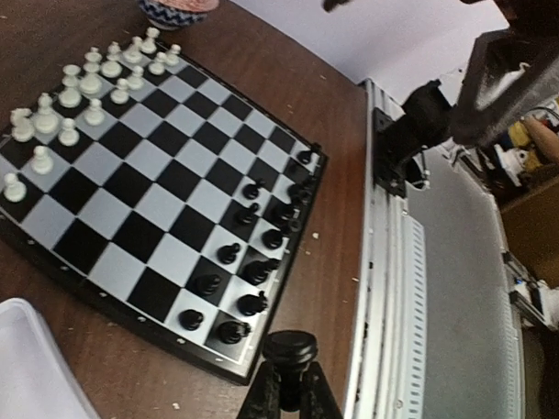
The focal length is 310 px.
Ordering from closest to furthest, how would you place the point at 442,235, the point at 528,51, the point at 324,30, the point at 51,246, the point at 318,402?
the point at 318,402, the point at 528,51, the point at 51,246, the point at 442,235, the point at 324,30

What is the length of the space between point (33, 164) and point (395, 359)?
402mm

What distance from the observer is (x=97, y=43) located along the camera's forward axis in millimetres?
288

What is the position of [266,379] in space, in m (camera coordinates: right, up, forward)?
(-0.004, -0.048, 0.078)

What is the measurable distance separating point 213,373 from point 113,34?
0.389 metres

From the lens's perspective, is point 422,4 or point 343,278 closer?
point 343,278

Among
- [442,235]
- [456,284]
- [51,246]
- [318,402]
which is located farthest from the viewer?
[442,235]

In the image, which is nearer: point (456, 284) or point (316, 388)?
point (316, 388)

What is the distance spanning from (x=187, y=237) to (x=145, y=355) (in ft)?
0.319

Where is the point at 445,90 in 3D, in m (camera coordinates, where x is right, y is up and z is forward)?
(0.231, 0.168, 0.368)

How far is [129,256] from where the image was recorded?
205 mm

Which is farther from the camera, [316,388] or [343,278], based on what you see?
[343,278]

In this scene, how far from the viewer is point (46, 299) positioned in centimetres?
17.0

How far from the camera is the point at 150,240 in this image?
218 millimetres

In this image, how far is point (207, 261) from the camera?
0.777ft

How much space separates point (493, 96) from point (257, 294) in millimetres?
214

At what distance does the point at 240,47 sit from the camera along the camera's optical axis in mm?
426

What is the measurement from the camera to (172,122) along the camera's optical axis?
10.88 inches

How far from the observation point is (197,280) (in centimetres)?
22.4

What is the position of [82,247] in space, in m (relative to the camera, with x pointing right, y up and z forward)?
(-0.140, -0.026, 0.188)

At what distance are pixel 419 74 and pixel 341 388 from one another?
2.077ft

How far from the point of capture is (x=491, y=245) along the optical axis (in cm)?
62.5

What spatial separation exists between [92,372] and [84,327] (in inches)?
1.27
